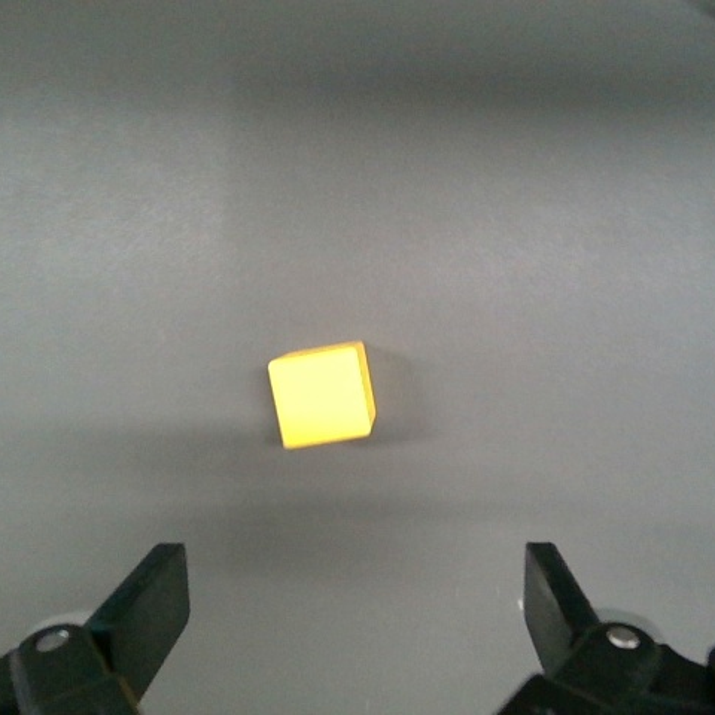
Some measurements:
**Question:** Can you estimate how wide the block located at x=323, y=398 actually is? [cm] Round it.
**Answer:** Around 5 centimetres across.

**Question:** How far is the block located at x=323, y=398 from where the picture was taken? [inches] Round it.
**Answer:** 12 inches or so.

